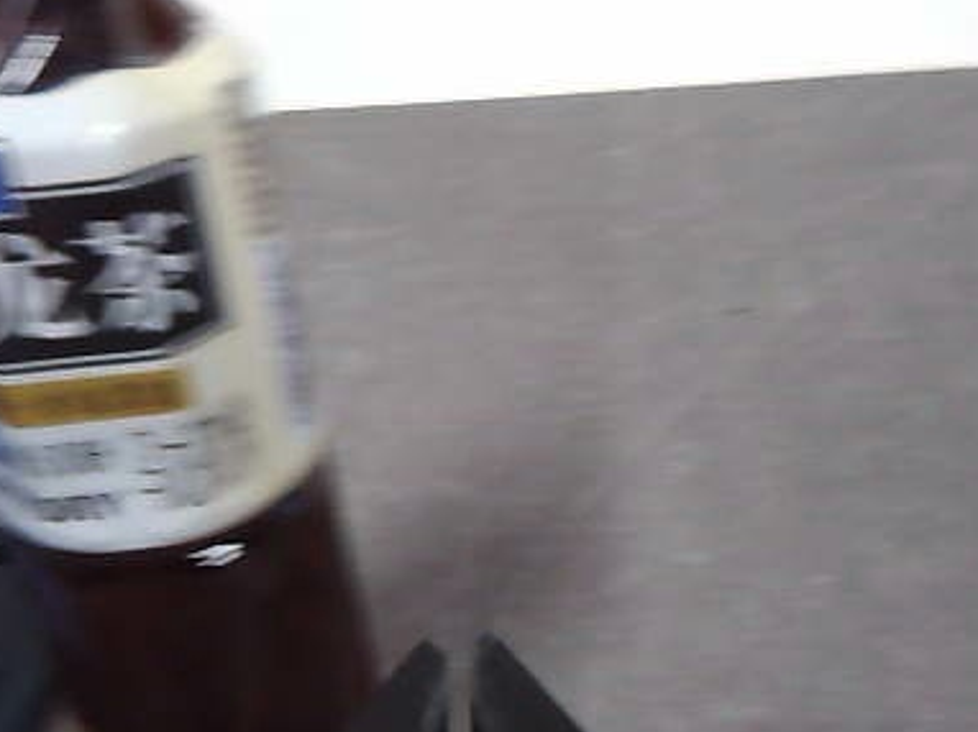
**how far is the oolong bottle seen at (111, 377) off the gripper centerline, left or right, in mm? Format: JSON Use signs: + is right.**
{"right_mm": -53}

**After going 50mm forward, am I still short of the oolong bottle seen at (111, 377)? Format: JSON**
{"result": true}

